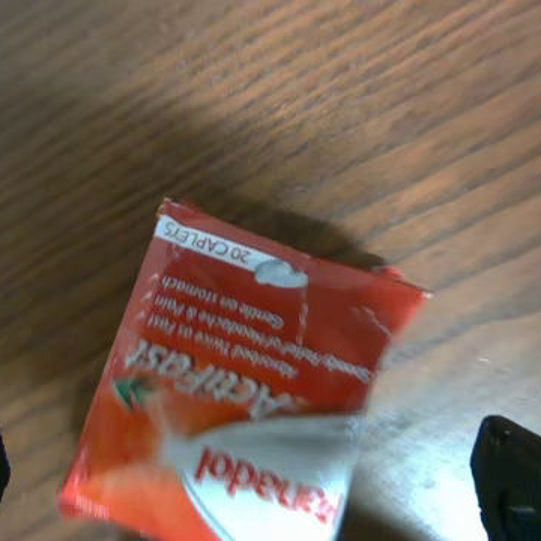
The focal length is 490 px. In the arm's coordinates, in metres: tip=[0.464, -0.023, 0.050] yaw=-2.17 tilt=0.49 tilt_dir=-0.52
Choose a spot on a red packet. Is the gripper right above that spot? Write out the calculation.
Red packet: pixel (262, 325)
Going straight down, the gripper lands at: (227, 415)
Offset right in the image ≈ 0.008 m
Offset up in the image ≈ 0.021 m
Image right, in the arm's axes = (cos(yaw), sin(yaw)) = (cos(-2.17), sin(-2.17)) = (-0.564, -0.826)
Image up, in the arm's axes = (-sin(yaw), cos(yaw)) = (0.826, -0.564)
Move = offset right · image right + offset up · image up = 0.008 · (-0.564, -0.826) + 0.021 · (0.826, -0.564) = (0.013, -0.018) m
Target = tip + move = (0.464, -0.023) + (0.013, -0.018) = (0.477, -0.041) m
Length of the move = √(0.013² + (-0.018)²) = 0.022 m
Lined up (within 0.02 m)? 0.022 ≥ 0.02, so no
